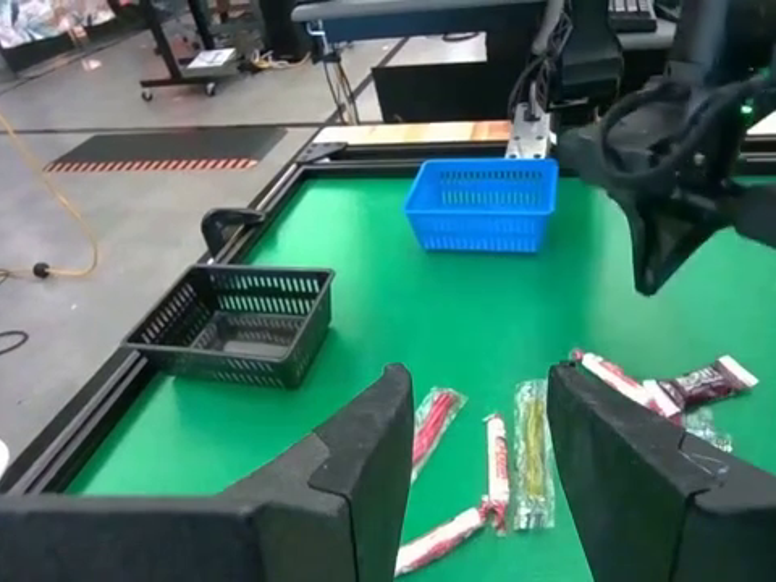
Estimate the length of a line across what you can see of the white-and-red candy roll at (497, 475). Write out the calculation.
Physical size ≈ 8.1 cm
Endpoints: (497, 414), (497, 529)
Apparent size = 529 - 414 = 115 px
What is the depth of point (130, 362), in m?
0.46
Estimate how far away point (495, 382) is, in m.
0.42
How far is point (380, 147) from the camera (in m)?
0.75
